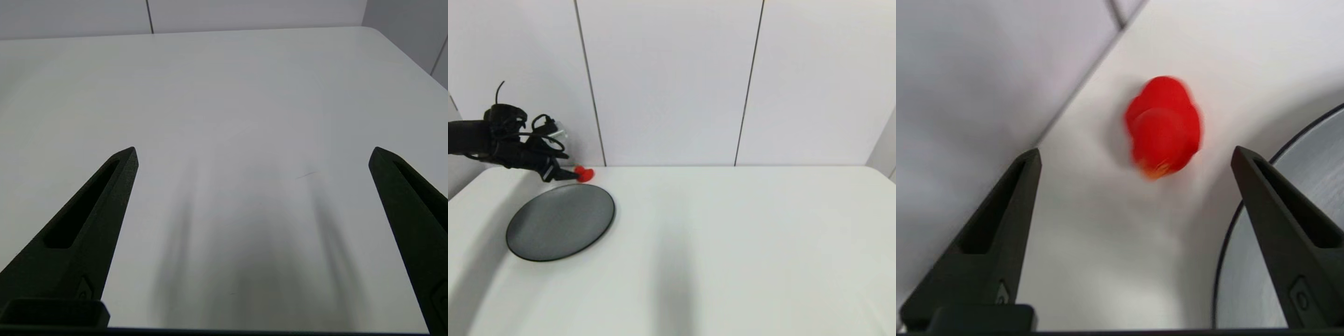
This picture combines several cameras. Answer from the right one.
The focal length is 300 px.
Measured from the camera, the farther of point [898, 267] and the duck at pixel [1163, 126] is point [898, 267].
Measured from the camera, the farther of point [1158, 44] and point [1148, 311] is point [1158, 44].
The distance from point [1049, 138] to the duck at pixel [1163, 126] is 9 cm.
